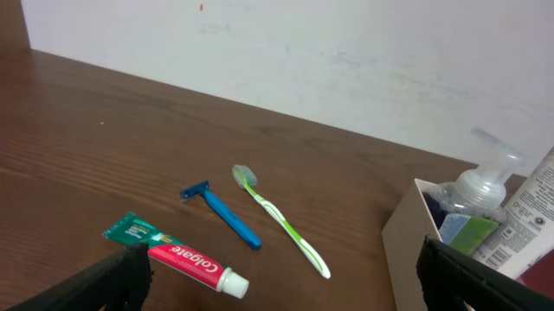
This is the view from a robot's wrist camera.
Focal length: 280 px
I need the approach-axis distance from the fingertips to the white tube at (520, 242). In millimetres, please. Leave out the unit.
146
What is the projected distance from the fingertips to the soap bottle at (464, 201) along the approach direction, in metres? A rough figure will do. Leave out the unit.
0.16
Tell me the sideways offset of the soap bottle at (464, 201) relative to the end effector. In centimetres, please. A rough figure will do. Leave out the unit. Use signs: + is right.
+18
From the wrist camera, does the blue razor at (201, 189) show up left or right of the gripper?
left
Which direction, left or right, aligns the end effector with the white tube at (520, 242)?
right
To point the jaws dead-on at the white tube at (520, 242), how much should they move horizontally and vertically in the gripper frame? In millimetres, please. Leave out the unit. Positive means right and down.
(+246, +132)
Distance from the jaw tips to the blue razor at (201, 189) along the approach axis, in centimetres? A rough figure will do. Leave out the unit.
22
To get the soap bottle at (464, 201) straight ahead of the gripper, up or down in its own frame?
down
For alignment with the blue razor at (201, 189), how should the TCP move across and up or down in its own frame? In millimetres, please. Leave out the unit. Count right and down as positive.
(-96, +117)
